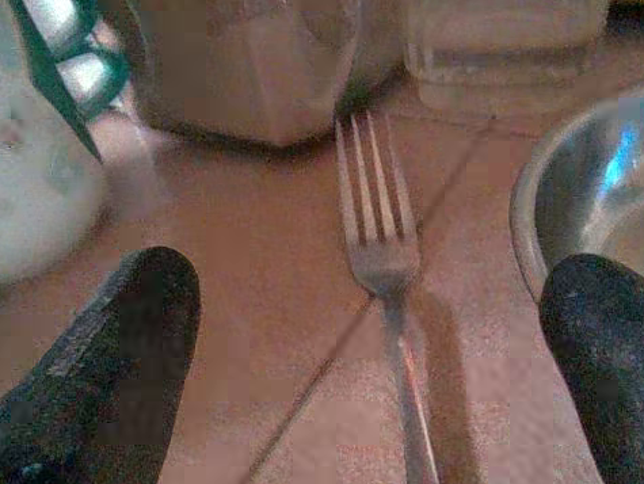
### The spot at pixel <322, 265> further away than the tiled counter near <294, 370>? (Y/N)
Y

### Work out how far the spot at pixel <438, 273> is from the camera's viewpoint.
~17.1 cm

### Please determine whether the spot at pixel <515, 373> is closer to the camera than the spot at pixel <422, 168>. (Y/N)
Y

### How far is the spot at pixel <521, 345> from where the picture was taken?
~14.4 cm

